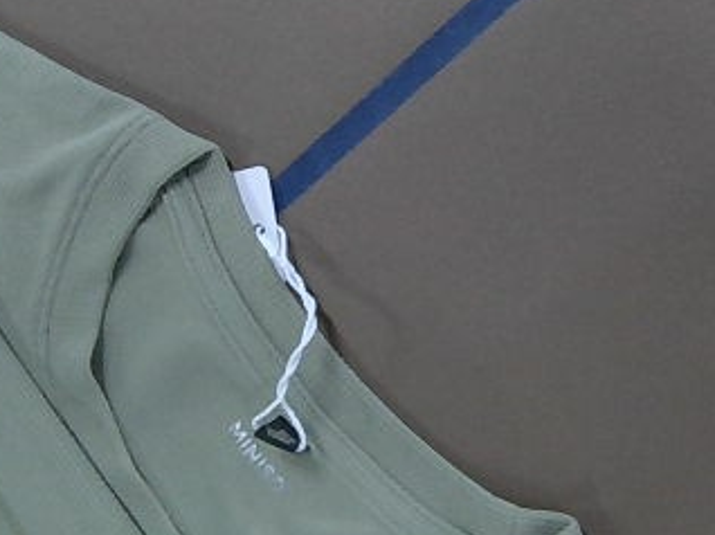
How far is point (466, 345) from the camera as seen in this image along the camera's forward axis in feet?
1.01

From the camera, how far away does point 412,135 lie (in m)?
0.32

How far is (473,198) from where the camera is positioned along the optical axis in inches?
12.21

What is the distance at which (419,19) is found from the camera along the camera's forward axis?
315 millimetres

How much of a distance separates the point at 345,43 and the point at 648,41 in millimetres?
92

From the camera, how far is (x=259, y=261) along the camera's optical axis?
323 millimetres

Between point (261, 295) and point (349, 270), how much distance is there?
1.11 inches

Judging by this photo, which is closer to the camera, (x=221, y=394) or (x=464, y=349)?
(x=464, y=349)

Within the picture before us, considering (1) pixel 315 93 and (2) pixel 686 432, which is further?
(1) pixel 315 93

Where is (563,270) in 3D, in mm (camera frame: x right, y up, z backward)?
(60, -1, -303)

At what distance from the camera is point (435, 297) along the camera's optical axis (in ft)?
1.02

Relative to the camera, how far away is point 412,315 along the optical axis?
0.31m

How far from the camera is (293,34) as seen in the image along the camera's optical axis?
0.33 meters

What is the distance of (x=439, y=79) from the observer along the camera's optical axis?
31.3 cm

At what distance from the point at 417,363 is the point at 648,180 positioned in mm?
87

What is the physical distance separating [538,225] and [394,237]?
4.4cm

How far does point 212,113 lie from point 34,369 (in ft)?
0.34

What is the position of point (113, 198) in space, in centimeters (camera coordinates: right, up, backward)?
(-8.0, 2.3, -34.3)

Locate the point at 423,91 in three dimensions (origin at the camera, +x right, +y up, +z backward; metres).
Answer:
(0.020, 0.054, -0.315)

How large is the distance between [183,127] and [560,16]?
0.12m
